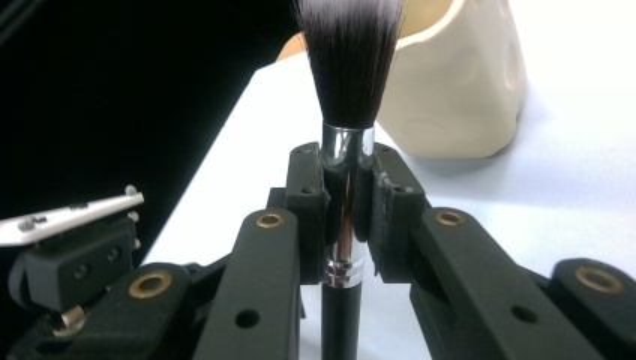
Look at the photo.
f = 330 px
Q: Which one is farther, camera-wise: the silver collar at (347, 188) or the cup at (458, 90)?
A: the cup
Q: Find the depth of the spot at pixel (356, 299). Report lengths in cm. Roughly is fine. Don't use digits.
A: eleven centimetres
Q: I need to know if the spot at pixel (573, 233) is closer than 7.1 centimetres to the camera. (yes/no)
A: no
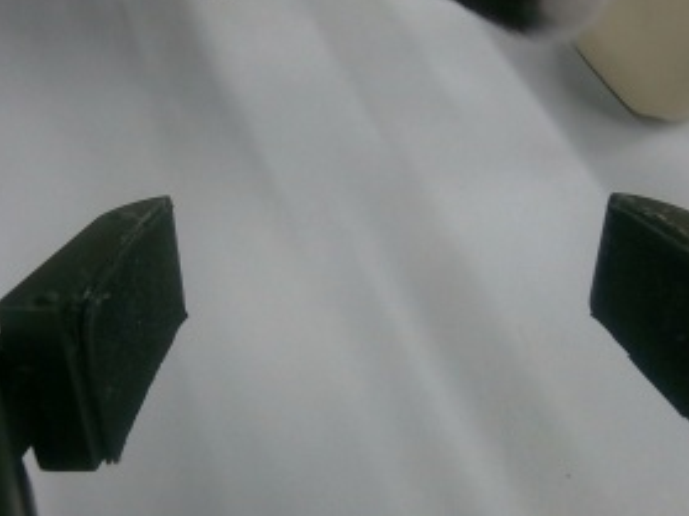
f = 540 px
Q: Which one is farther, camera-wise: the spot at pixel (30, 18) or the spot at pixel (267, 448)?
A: the spot at pixel (30, 18)
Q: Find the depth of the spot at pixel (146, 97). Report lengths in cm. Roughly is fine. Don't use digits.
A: twenty-five centimetres
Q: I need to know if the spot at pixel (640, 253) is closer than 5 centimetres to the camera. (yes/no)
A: no
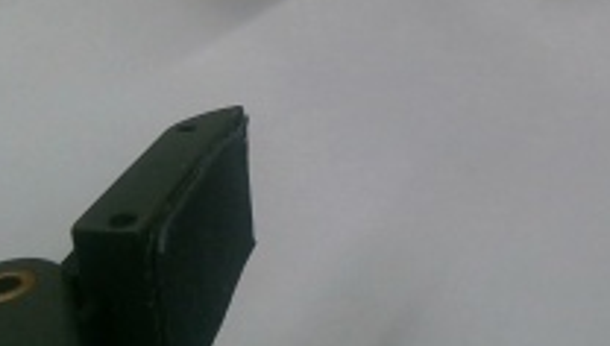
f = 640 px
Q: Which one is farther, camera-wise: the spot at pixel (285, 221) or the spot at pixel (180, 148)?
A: the spot at pixel (285, 221)
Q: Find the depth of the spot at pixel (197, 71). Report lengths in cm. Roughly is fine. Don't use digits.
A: twenty-three centimetres
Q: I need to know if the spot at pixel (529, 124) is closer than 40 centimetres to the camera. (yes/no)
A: yes
